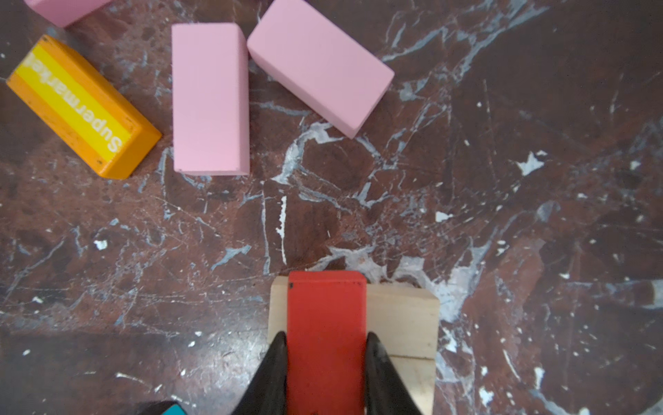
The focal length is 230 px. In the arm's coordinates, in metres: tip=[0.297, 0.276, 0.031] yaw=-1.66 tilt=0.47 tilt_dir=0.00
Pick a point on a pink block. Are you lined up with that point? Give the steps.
Pink block: at (211, 99)
Where the gripper would land: (321, 343)
Gap right in the image ≈ -0.048 m
Gap up in the image ≈ 0.095 m
Image right, in the arm's axes = (cos(yaw), sin(yaw)) = (cos(-1.66), sin(-1.66)) = (-0.089, -0.996)
Image up, in the arm's axes = (-sin(yaw), cos(yaw)) = (0.996, -0.089)
Move = gap right × image right + gap up × image up = -0.048 × (-0.089, -0.996) + 0.095 × (0.996, -0.089) = (0.099, 0.039) m
Goal = tip + move = (0.297, 0.276) + (0.099, 0.039) = (0.396, 0.315) m
Length of the move = √(0.099² + 0.039²) = 0.106 m
Lined up (within 0.02 m)? 0.106 ≥ 0.02, so no
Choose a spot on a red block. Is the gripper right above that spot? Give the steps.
Red block: at (325, 305)
Where the gripper would land: (321, 343)
Gap right in the image ≈ 0.002 m
Gap up in the image ≈ 0.017 m
Image right, in the arm's axes = (cos(yaw), sin(yaw)) = (cos(-1.66), sin(-1.66)) = (-0.089, -0.996)
Image up, in the arm's axes = (-sin(yaw), cos(yaw)) = (0.996, -0.089)
Move = gap right × image right + gap up × image up = 0.002 × (-0.089, -0.996) + 0.017 × (0.996, -0.089) = (0.017, -0.004) m
Goal = tip + move = (0.297, 0.276) + (0.017, -0.004) = (0.314, 0.272) m
Length of the move = √(0.017² + (-0.004)²) = 0.017 m
Lined up (within 0.02 m)? 0.017 < 0.02, so yes
